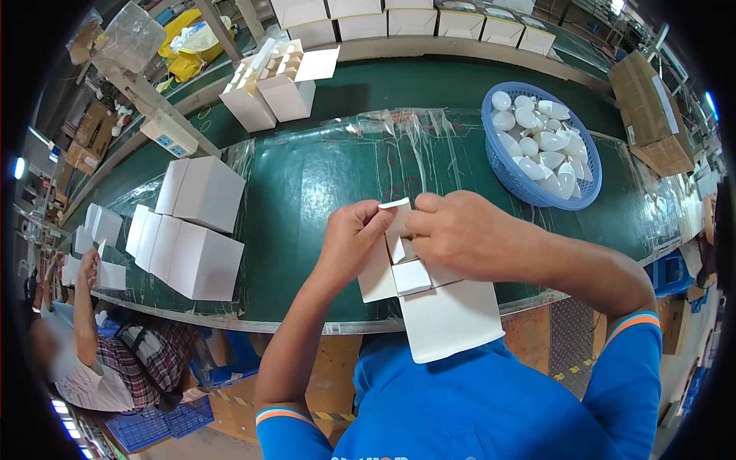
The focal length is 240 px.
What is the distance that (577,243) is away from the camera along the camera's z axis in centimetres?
15.0

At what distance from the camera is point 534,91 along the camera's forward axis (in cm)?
34.5

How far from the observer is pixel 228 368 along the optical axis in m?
0.782

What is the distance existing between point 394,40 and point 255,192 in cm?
51.0

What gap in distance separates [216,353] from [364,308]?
1.346 m

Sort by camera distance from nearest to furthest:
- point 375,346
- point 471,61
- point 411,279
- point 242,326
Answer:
point 411,279 < point 242,326 < point 375,346 < point 471,61

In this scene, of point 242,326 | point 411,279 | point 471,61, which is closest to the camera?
point 411,279

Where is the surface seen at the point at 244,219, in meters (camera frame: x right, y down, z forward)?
(-0.263, -0.032, 0.423)

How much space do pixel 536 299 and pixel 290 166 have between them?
54.3 cm

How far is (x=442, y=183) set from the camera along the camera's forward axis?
41.2cm

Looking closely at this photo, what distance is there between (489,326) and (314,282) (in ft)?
0.670

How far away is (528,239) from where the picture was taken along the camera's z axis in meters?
0.169

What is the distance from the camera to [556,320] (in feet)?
3.254

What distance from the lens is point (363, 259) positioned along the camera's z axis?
23.9cm

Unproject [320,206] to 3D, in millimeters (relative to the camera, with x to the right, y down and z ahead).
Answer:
(-95, -51, 408)

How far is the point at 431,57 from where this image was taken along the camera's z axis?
1.722 feet

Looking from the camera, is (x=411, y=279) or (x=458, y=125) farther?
(x=458, y=125)

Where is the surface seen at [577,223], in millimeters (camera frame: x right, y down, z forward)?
(445, -26, 372)

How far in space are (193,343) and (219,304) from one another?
0.551 meters

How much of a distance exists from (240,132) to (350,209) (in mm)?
465

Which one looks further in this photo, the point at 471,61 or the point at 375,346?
the point at 471,61

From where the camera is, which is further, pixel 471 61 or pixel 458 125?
pixel 471 61

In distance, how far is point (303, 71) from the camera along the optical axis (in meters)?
0.374
